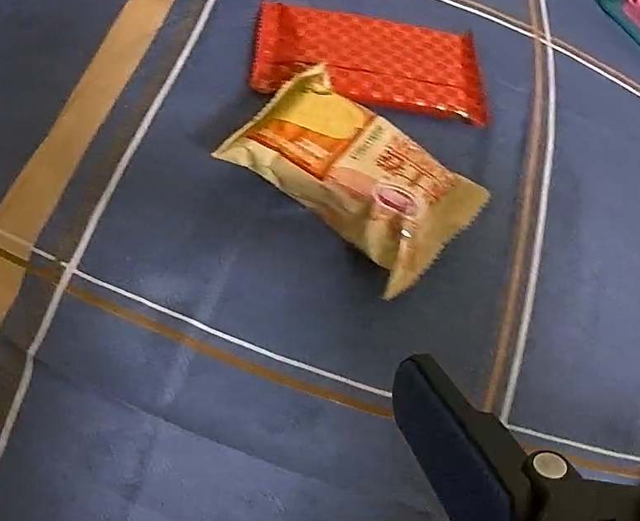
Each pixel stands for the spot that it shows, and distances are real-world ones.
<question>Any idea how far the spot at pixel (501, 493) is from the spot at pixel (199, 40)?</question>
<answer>roughly 24.5 cm</answer>
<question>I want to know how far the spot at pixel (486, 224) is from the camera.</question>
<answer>roughly 23.9 cm</answer>
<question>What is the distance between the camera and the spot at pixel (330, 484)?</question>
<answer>roughly 19.3 cm</answer>
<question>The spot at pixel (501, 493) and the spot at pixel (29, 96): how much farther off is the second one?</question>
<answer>roughly 14.3 cm</answer>
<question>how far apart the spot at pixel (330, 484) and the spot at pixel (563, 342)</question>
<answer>roughly 12.8 cm</answer>
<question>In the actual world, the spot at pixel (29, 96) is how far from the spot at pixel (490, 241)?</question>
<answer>roughly 24.1 cm</answer>
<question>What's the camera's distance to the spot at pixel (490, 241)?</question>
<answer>roughly 23.7 cm</answer>
